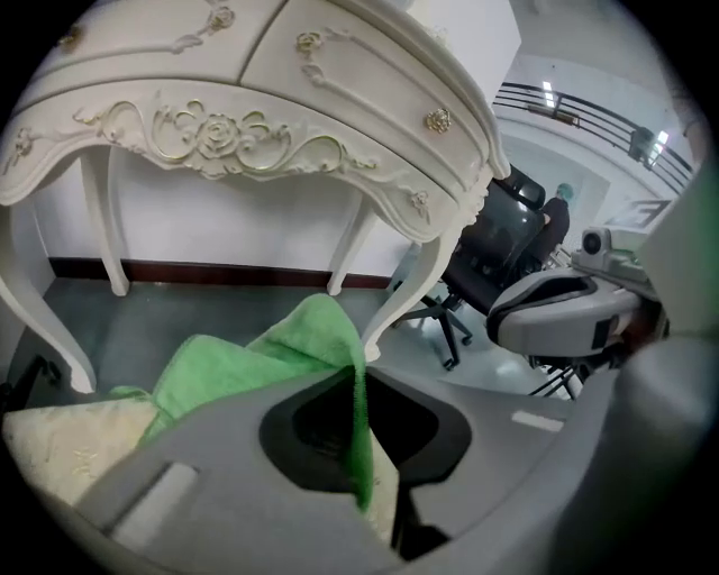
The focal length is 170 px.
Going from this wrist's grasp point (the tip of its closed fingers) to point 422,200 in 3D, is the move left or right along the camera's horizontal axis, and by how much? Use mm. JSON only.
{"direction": "right", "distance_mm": 87}

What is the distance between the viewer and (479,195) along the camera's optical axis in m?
0.309

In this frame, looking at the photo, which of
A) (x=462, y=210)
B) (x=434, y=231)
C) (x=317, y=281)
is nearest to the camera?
(x=434, y=231)

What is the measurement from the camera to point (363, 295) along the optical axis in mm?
1009

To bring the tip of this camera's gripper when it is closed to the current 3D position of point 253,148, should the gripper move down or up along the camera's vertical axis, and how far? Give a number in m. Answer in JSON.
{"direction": "up", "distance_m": 0.178}

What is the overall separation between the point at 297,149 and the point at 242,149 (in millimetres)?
52

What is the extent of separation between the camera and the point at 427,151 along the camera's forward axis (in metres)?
0.179

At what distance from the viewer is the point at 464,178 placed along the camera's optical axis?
22.6 cm

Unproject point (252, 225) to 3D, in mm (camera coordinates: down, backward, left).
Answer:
(-213, -540, 386)

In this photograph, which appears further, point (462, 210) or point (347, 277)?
point (347, 277)

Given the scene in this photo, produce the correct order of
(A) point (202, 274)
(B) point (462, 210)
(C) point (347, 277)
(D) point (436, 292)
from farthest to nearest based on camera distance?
(D) point (436, 292) → (C) point (347, 277) → (A) point (202, 274) → (B) point (462, 210)

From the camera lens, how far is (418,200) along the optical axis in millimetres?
225

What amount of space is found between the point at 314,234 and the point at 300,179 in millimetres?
229

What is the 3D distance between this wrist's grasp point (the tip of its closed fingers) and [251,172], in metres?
0.198

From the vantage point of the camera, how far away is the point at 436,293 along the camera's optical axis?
112.6cm

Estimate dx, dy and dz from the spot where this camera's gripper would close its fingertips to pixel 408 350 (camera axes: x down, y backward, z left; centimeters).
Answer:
(29.1, -69.8, -24.6)

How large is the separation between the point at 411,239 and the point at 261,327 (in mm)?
601

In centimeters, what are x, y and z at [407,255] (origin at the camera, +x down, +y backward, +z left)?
(-17.9, -105.0, -31.2)

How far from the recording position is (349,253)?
0.736 m

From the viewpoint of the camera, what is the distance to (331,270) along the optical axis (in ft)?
2.777

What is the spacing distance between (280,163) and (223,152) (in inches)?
2.19

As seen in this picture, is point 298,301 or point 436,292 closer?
point 298,301

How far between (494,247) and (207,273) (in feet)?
4.982

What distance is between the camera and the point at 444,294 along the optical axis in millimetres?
1097

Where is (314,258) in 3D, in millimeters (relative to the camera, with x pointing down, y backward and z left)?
(-115, -767, 206)

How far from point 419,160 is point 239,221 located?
596 mm
